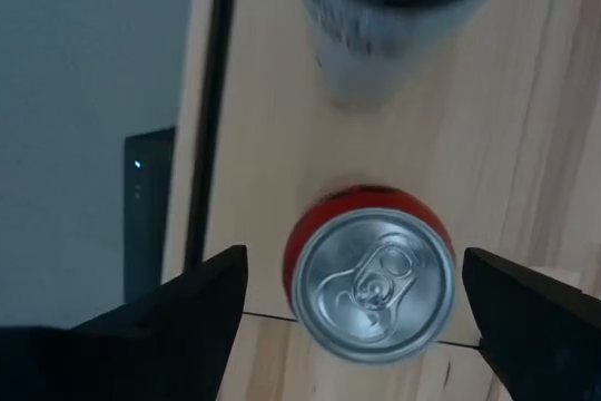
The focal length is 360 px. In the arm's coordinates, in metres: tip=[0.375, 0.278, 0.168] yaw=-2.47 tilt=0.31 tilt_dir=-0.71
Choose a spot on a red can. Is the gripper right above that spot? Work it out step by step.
Red can: pixel (376, 283)
Going straight down, the gripper lands at: (366, 266)
Gap right in the picture ≈ 0.003 m
Gap up in the picture ≈ -0.005 m
Picture right, in the arm's axes = (cos(yaw), sin(yaw)) = (cos(-2.47), sin(-2.47)) = (-0.783, -0.622)
Picture up, in the arm's axes = (-sin(yaw), cos(yaw)) = (0.622, -0.783)
Move = gap right × picture right + gap up × picture up = 0.003 × (-0.783, -0.622) + (-0.005) × (0.622, -0.783) = (-0.005, 0.002) m
Target = tip + move = (0.375, 0.278) + (-0.005, 0.002) = (0.370, 0.280) m
Length of the move = √((-0.005)² + 0.002²) = 0.005 m
Lined up (within 0.02 m)? 0.005 < 0.02, so yes
